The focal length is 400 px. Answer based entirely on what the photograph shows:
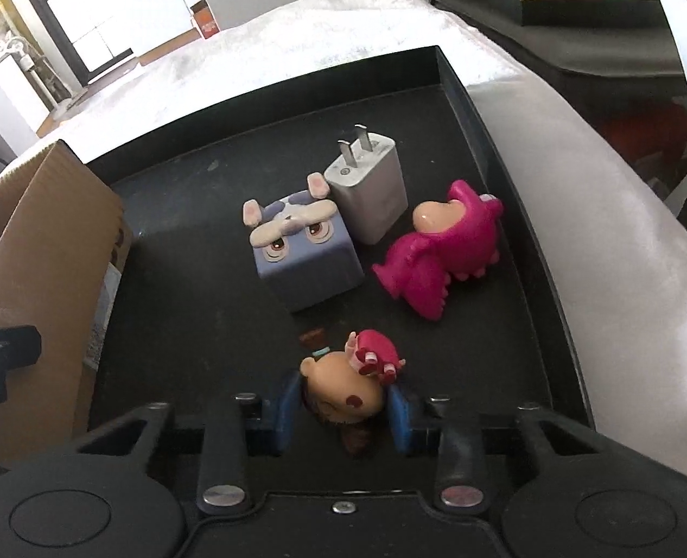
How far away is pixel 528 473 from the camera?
65 millimetres

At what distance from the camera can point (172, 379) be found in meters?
0.191

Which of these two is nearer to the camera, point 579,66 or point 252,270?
point 252,270

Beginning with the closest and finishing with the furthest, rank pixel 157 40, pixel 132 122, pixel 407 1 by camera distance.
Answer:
pixel 407 1 < pixel 132 122 < pixel 157 40

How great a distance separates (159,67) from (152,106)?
16.5cm

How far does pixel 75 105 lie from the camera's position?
7.474 ft

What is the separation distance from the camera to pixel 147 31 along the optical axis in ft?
6.679

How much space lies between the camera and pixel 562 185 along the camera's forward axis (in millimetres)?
189

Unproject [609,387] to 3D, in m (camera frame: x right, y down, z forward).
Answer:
(0.103, 0.042, 0.129)

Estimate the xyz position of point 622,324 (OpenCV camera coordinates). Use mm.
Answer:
(117, 19, 140)

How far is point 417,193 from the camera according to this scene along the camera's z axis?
217 millimetres

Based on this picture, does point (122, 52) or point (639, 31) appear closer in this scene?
point (639, 31)

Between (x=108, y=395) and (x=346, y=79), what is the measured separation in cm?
26.2

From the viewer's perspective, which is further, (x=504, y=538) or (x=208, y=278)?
(x=208, y=278)

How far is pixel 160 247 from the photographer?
25.2 cm

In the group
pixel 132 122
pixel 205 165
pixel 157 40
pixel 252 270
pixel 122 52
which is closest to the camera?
pixel 252 270

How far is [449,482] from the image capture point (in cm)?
6.0

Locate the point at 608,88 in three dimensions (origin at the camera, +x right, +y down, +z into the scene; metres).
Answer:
(0.259, -0.187, 0.302)

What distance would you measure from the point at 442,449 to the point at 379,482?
83mm

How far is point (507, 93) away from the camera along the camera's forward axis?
24.7 cm

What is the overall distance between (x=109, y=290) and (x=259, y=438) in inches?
7.28

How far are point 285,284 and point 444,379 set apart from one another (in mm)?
79

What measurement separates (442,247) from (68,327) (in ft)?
0.628
